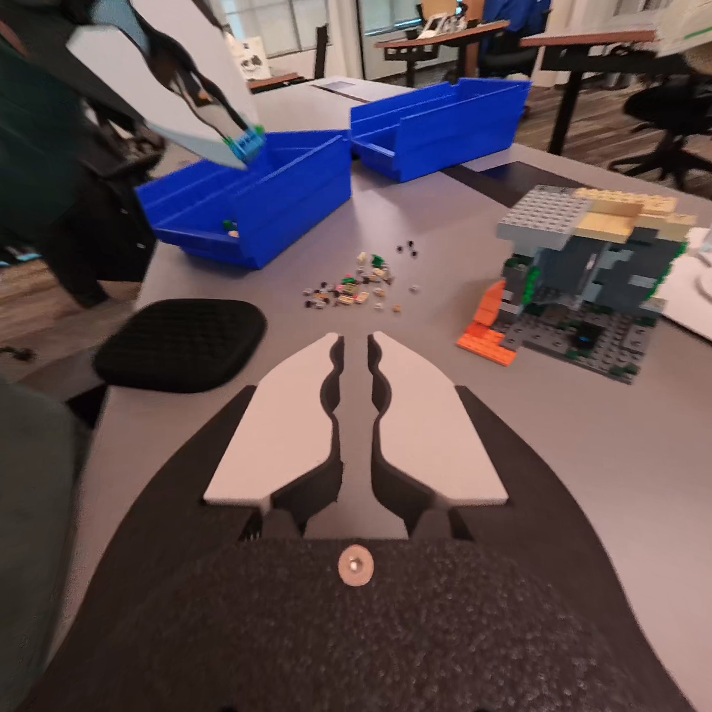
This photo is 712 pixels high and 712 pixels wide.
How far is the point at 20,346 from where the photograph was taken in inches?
66.35

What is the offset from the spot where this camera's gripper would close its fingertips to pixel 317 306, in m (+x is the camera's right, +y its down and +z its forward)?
(-0.045, -0.050, 0.206)

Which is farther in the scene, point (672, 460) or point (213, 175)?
point (213, 175)

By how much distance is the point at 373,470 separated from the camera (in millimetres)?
76

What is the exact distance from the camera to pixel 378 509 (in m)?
0.198

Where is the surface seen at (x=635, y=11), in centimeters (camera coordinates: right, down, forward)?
(304.9, -375.7, 325.6)

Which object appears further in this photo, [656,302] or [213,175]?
[213,175]

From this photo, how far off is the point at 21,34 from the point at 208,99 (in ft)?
6.144

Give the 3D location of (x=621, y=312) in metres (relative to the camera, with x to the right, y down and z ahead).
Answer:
(0.243, -0.040, 0.274)

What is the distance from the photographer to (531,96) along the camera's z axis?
388.2 cm

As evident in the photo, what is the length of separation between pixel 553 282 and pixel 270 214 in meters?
0.355

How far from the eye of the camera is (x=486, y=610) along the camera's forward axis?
4.5 cm

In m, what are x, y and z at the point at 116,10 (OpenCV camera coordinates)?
(-0.131, -0.189, 0.164)

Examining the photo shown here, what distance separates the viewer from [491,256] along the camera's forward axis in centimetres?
37.3

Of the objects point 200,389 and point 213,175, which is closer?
point 200,389

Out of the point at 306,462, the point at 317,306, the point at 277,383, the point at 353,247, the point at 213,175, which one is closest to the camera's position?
the point at 306,462

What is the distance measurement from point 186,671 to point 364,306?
1.050ft

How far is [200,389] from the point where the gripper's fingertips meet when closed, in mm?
210

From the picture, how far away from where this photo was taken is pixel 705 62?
0.237m

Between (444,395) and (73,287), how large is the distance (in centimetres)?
137.6

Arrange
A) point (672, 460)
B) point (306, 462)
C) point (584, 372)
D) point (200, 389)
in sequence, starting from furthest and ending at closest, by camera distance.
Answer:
point (200, 389) > point (584, 372) > point (672, 460) > point (306, 462)

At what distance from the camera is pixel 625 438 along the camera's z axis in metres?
0.204

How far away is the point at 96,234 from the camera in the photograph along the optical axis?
1.026 m

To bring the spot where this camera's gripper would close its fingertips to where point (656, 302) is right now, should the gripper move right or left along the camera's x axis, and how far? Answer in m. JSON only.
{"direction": "right", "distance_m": 0.262}

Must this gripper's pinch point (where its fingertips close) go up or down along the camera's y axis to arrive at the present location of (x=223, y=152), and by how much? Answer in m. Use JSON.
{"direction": "up", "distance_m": 0.121}

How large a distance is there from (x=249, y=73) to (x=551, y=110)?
3228mm

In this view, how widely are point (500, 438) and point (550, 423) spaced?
0.586 ft
